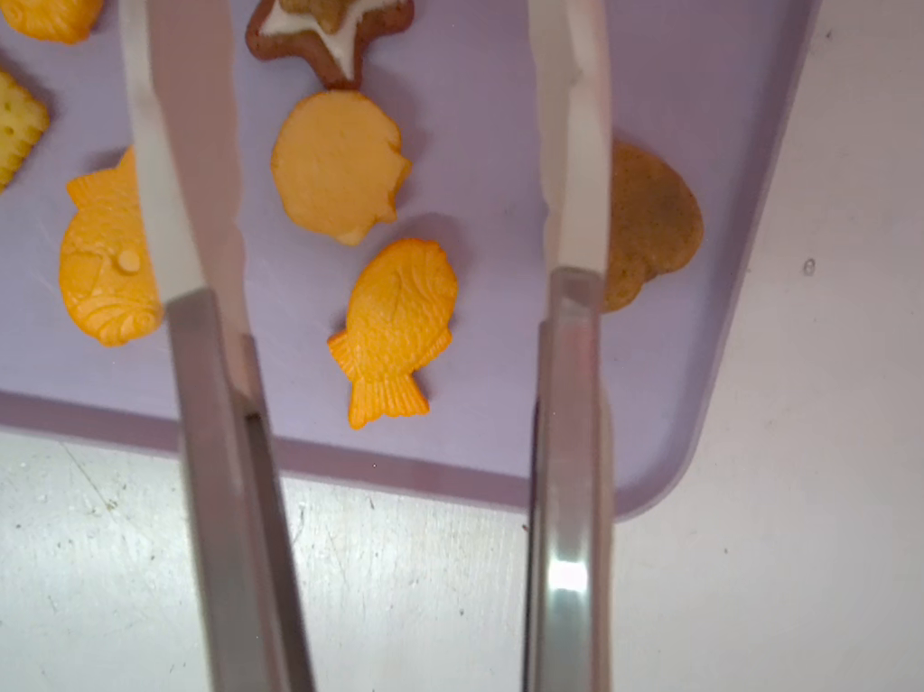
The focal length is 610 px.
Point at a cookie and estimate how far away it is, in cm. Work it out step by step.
Pixel: (340, 165)
Edge pixels: (278, 139), (399, 188)
Size in pixels = √((399 − 278)² + (188 − 139)²) = 131 px
Actual size ≈ 4.0 cm
Depth = focal length × actual size / size in pixels = 610 × 4.0 / 131 = 18.6 cm
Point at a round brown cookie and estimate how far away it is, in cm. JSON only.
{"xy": [651, 226], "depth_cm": 21.0}
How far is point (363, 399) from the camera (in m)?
0.21
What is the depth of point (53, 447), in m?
0.22
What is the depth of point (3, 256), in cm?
20.3
